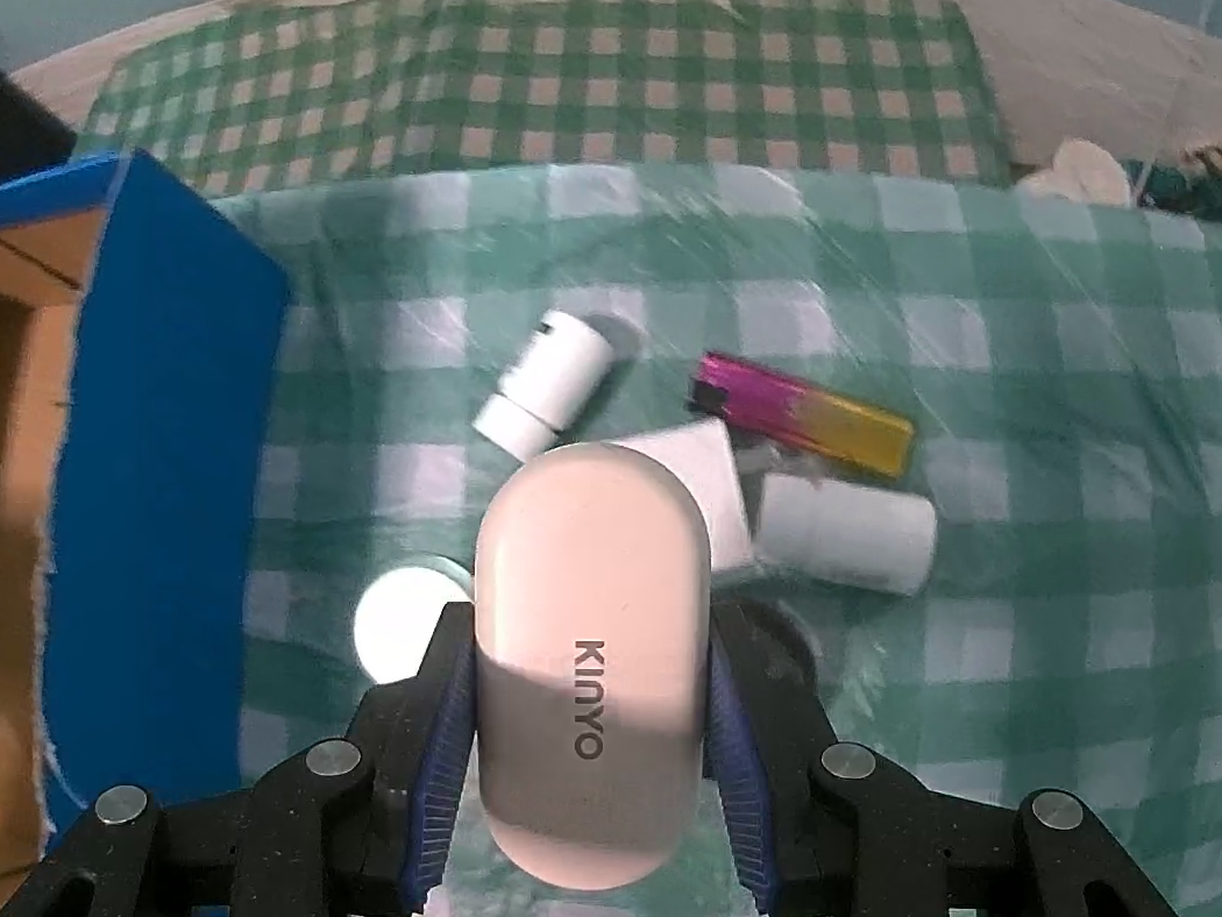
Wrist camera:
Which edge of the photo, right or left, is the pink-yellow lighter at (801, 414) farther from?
Left.
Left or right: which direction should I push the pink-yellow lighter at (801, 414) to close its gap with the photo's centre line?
Left.
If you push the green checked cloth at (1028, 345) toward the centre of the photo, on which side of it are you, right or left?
Right.
